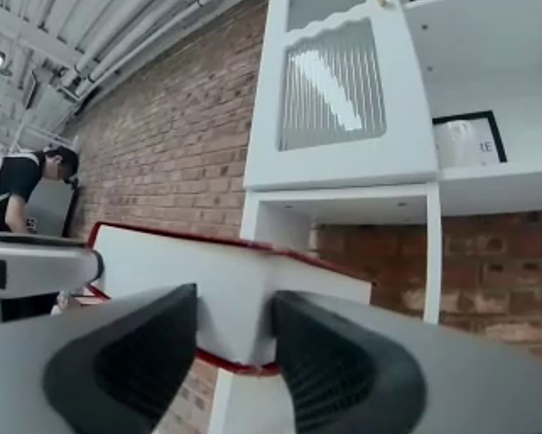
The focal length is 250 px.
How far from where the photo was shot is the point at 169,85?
1.342m

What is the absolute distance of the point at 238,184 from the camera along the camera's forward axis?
0.874 m

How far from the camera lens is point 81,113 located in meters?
2.575

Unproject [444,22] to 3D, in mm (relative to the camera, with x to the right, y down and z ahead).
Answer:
(334, -337, 340)

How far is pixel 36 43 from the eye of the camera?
1.558 metres

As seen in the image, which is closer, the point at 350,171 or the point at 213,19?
the point at 350,171

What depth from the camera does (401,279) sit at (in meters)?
0.562

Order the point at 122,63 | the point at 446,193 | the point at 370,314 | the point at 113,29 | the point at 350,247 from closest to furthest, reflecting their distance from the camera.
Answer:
the point at 370,314, the point at 446,193, the point at 350,247, the point at 113,29, the point at 122,63

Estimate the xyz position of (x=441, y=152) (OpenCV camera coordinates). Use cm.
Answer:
(26.4, -8.9, 34.9)

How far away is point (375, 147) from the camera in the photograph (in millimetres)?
322

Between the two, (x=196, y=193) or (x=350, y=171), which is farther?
(x=196, y=193)

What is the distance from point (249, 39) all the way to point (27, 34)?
2534mm

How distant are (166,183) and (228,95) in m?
0.501

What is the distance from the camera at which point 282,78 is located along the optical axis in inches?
17.31

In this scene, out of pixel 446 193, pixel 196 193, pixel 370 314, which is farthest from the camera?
pixel 196 193

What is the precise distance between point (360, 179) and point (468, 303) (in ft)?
1.329

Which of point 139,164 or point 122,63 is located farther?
point 122,63

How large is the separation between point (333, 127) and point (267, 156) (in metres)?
0.119

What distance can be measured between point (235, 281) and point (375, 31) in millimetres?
451

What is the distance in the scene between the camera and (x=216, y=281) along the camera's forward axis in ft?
0.341

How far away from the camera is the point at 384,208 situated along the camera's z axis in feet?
1.258

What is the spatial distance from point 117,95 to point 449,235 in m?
2.521

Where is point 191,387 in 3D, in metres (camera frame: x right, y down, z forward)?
(-0.249, 0.580, 0.778)
